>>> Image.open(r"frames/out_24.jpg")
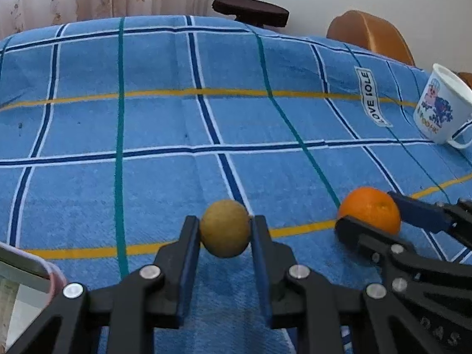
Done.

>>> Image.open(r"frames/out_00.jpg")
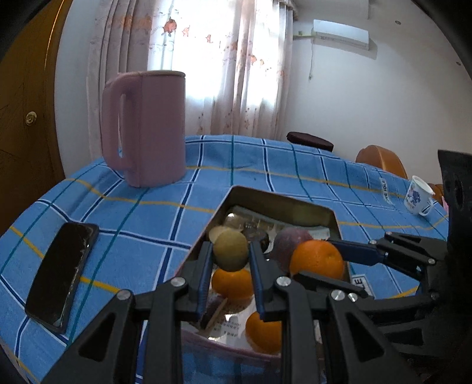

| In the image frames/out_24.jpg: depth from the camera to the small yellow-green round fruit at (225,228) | 10.8 centimetres. |
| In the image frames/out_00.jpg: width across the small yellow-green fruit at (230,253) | 2.3 centimetres. |
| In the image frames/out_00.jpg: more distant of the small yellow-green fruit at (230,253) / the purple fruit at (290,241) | The purple fruit. |
